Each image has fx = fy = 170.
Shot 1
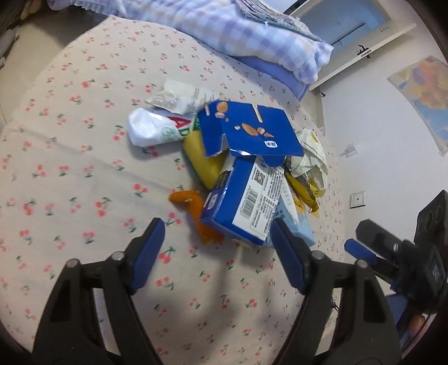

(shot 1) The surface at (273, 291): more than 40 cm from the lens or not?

No

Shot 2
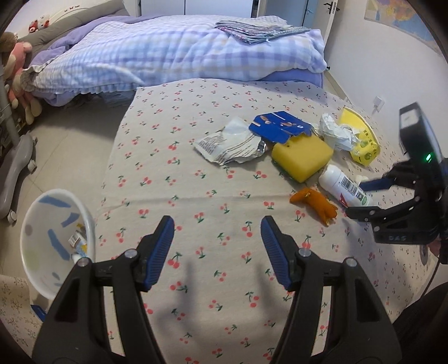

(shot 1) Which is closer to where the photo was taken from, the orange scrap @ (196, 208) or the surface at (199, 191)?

The orange scrap @ (196, 208)

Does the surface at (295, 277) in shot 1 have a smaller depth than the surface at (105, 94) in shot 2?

Yes

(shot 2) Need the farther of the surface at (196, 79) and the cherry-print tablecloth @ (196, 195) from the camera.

The surface at (196, 79)

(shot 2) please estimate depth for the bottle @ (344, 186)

18.5 cm

